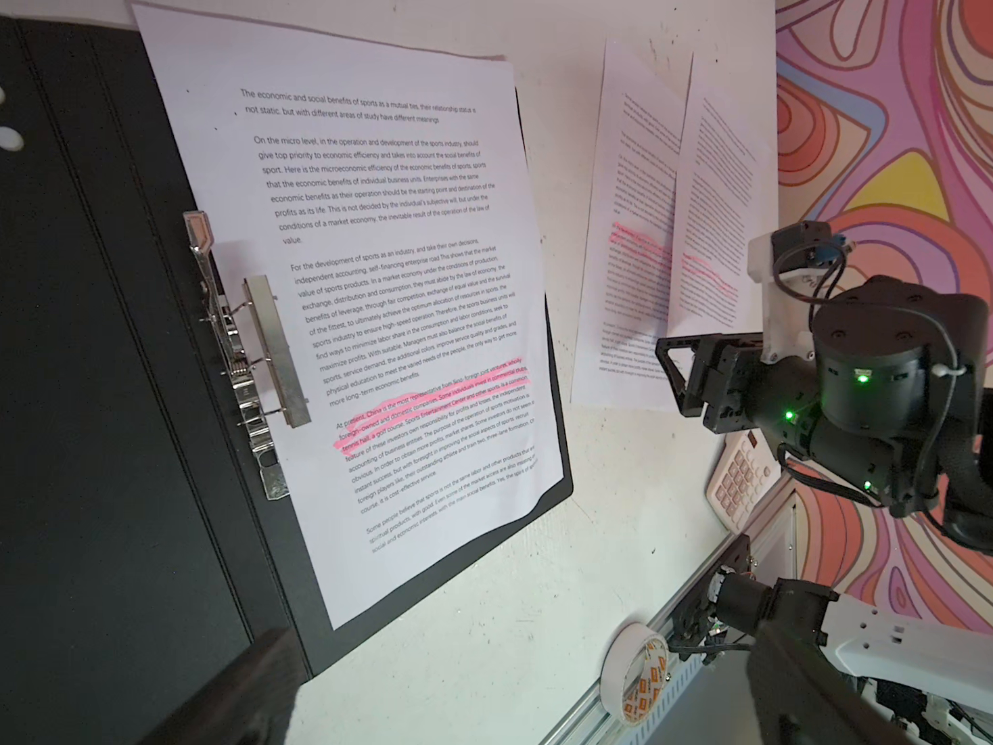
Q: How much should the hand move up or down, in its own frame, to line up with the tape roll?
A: down by 359 mm
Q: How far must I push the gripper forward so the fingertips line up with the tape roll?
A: around 234 mm
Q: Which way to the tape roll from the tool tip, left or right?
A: right
